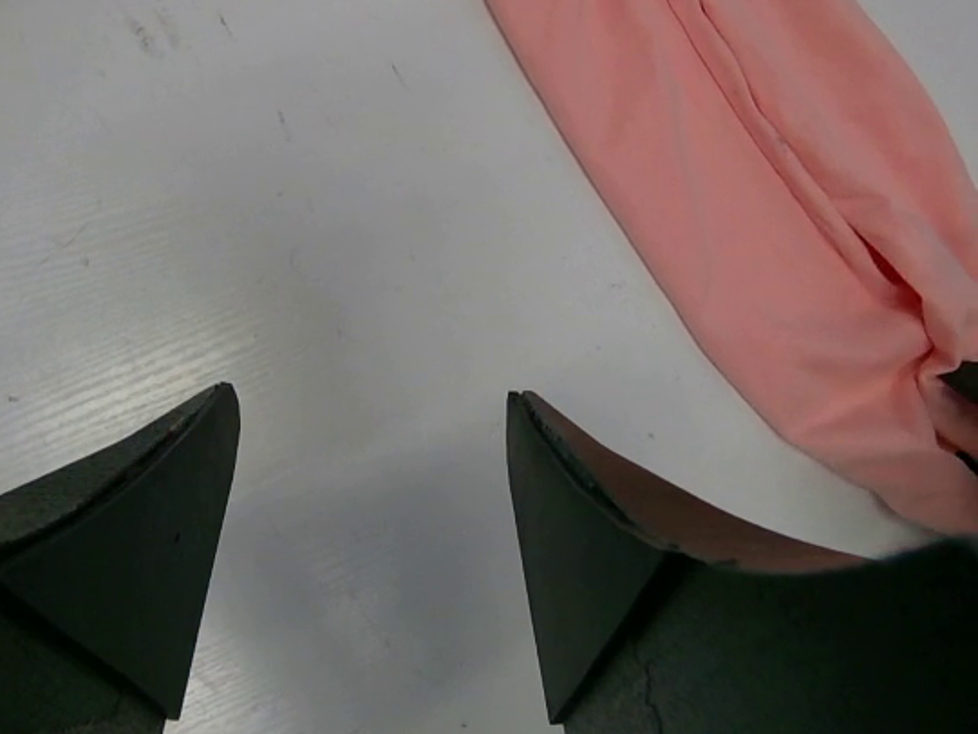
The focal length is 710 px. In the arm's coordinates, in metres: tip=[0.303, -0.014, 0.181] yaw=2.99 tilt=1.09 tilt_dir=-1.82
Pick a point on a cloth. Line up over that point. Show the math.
Cloth: pixel (767, 150)
Spot straight below the gripper: (312, 435)
Error right in the picture ≈ 0.240 m
Error up in the picture ≈ 0.156 m
Picture right, in the arm's axes = (cos(yaw), sin(yaw)) = (cos(2.99), sin(2.99)) = (-0.989, 0.151)
Picture up, in the arm's axes = (-sin(yaw), cos(yaw)) = (-0.151, -0.989)
Move = error right · picture right + error up · picture up = 0.240 · (-0.989, 0.151) + 0.156 · (-0.151, -0.989) = (-0.261, -0.118) m
Target = tip + move = (0.303, -0.014) + (-0.261, -0.118) = (0.042, -0.132) m
Length of the move = √((-0.261)² + (-0.118)²) = 0.286 m
Lined up before the move (within 0.02 m)? 0.286 ≥ 0.02, so no
